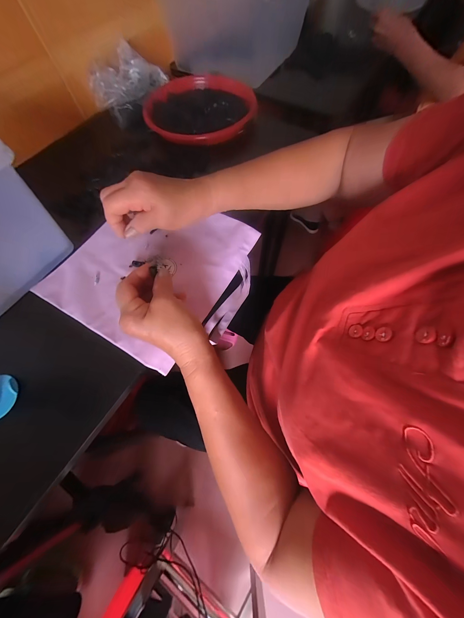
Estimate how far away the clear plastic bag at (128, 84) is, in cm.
47.7
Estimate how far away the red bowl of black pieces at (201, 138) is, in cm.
47.7
